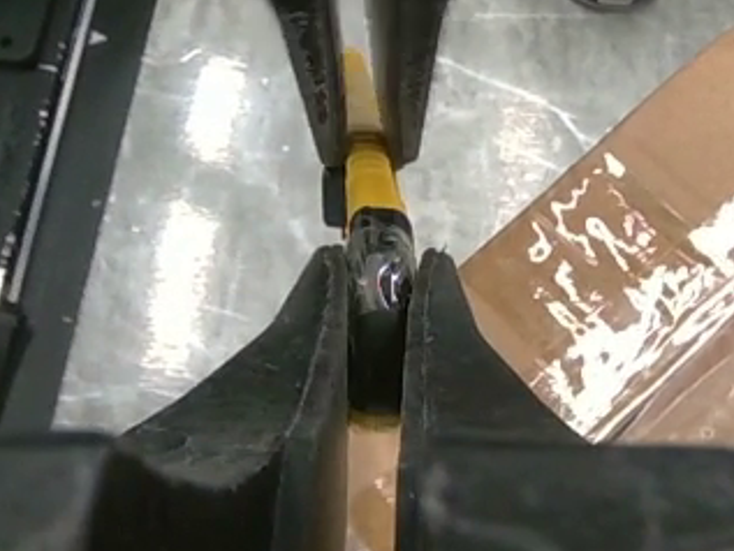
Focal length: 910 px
Operator: What distance separates the spot at column 559, row 475 from the camera (inches)? Number only.
Robot: 1.3
Operator: What's the camera's distance to the spot at column 508, row 130 (inches)? Number only.
Robot: 18.0
Operator: Estimate depth: the spot at column 105, row 545. [inches] Number only.
Robot: 1.4
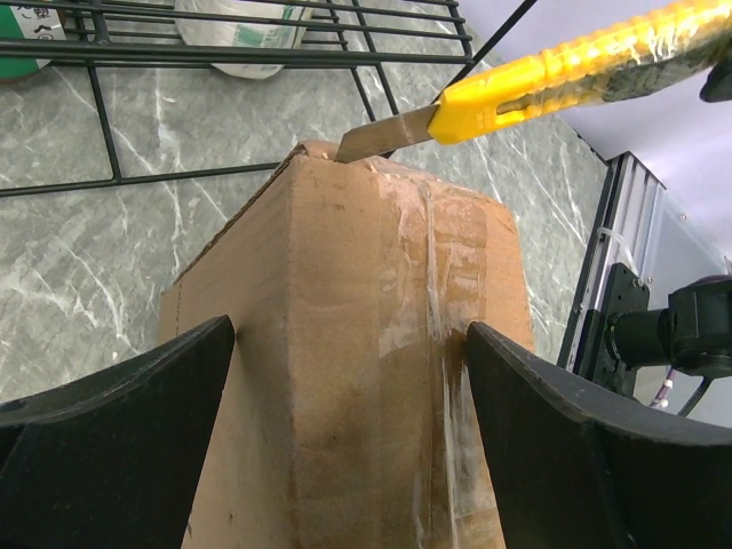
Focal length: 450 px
Operator: What distance separates the spot at column 381, row 175 from the camera (inches)? Number only.
Robot: 5.6
Operator: What's the camera's distance to the spot at column 554, row 342 (inches)? Number only.
Robot: 19.2
Operator: Estimate depth: the spot at column 56, row 469. [inches] Number only.
Robot: 2.7
